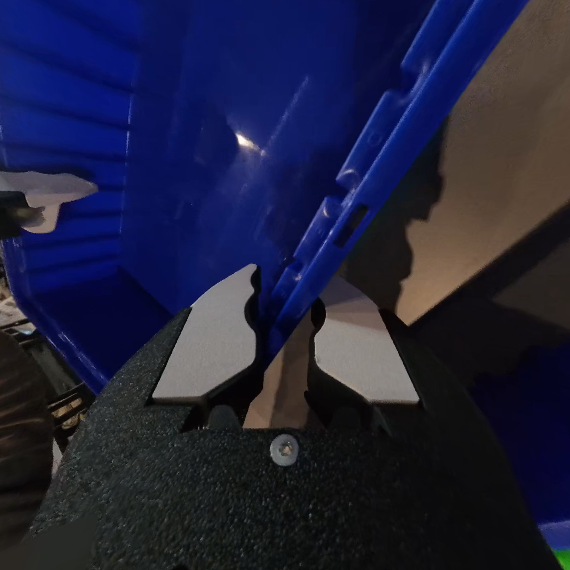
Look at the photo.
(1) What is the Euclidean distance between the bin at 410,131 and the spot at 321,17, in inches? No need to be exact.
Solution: 6
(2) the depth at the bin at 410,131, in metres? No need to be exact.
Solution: 0.06
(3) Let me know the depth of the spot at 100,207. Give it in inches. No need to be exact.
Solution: 10
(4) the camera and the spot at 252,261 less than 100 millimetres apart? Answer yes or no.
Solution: no
